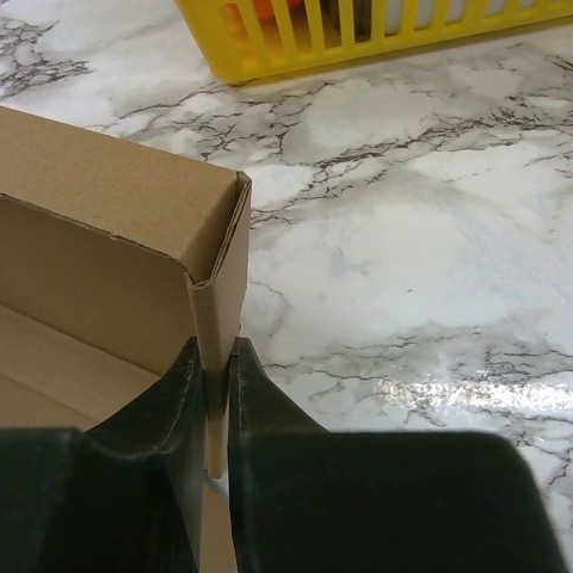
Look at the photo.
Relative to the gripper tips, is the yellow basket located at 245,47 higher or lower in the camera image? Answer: Higher.
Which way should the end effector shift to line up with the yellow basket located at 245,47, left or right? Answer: Right.
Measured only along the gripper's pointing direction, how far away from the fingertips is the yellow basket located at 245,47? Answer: Roughly 6 in.
